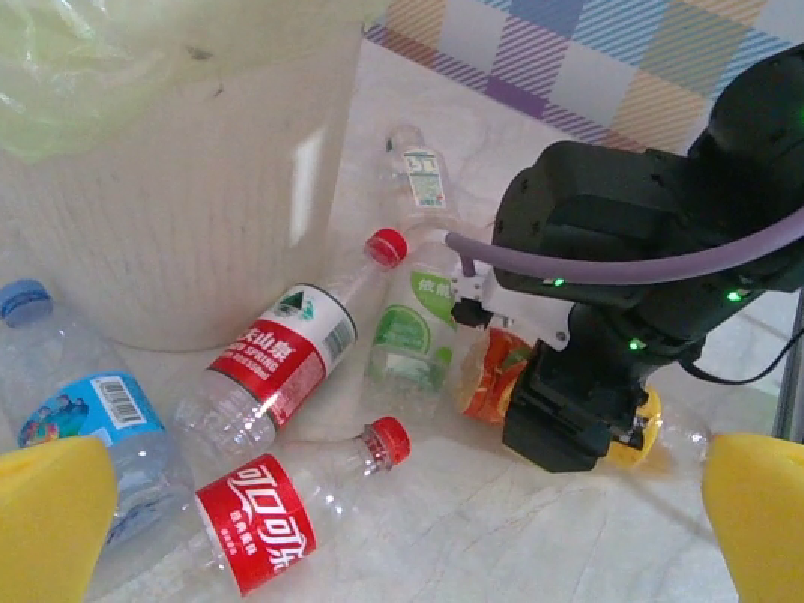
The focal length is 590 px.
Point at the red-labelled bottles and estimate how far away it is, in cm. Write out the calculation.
Location: (254, 528)
Endpoints: (246, 463), (306, 556)
Apparent span = √((306 - 246)² + (556 - 463)²) = 111 px
Physical span ≈ 6.1 cm
Distance = focal length × physical span / apparent span = 590 × 6.1 / 111 = 32.4 cm
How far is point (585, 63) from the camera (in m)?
0.74
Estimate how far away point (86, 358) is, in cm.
39.3
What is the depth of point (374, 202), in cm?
58.1
